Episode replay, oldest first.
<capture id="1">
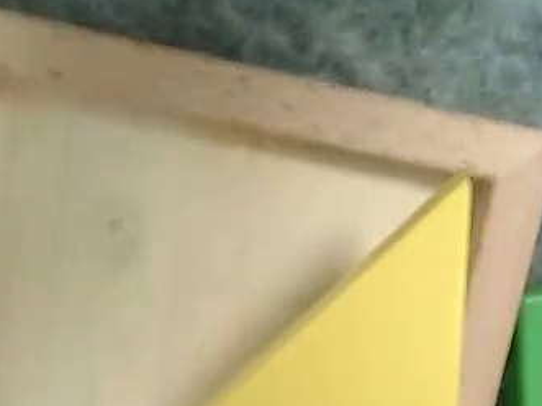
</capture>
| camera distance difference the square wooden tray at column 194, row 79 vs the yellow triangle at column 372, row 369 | 2.5 centimetres. |
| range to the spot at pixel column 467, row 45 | 13.2 centimetres. |
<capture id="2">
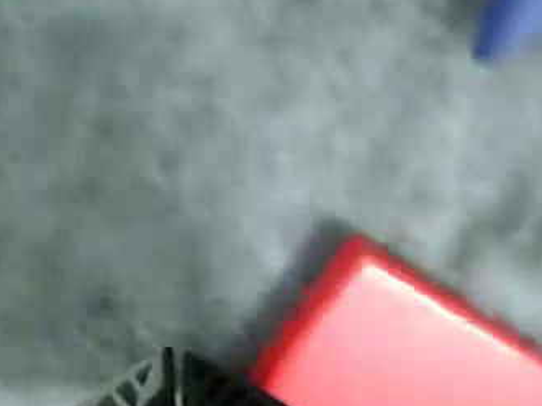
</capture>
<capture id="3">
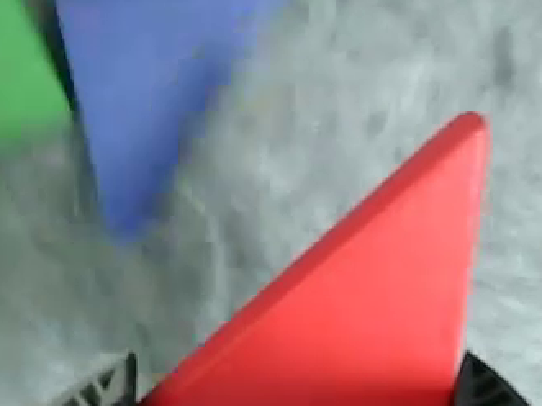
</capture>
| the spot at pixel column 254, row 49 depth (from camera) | 15.2 centimetres. |
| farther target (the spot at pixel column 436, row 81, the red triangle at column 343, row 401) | The spot at pixel column 436, row 81. |
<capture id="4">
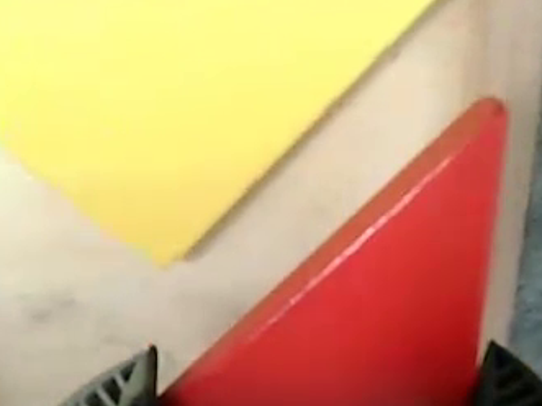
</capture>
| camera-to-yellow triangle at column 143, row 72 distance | 12.4 centimetres. |
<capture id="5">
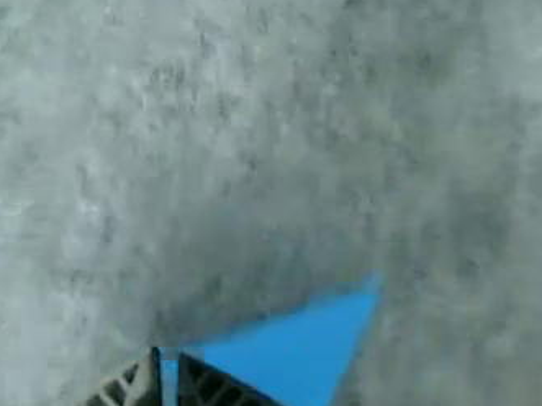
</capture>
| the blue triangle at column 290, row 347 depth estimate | 13.2 centimetres. |
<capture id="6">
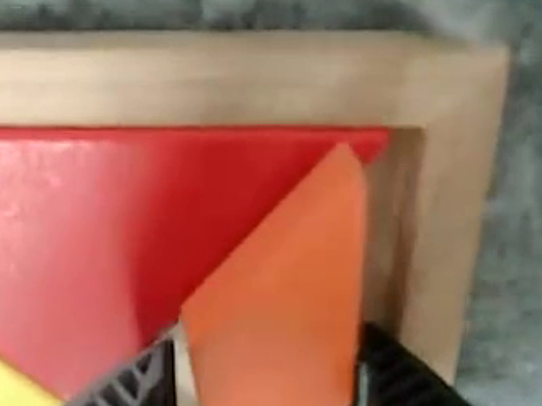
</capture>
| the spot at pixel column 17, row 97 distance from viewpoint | 10.0 centimetres. |
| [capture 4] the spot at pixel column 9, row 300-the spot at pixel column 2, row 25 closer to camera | The spot at pixel column 2, row 25. |
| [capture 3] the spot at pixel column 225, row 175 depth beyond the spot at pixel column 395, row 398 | 4.1 centimetres. |
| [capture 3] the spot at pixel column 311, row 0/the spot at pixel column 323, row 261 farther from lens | The spot at pixel column 311, row 0. |
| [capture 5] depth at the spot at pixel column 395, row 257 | 14.2 centimetres. |
